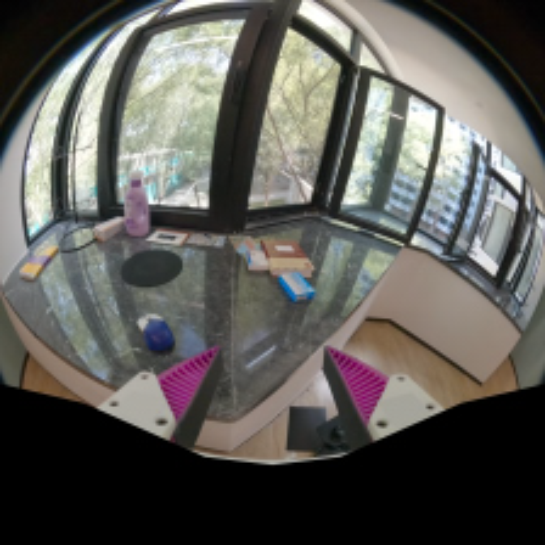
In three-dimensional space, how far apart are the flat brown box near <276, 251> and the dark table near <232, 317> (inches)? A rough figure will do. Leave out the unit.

14

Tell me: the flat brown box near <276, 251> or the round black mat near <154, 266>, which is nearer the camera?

round black mat

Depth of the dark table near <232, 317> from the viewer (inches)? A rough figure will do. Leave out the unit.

20

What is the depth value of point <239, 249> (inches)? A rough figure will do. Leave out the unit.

32

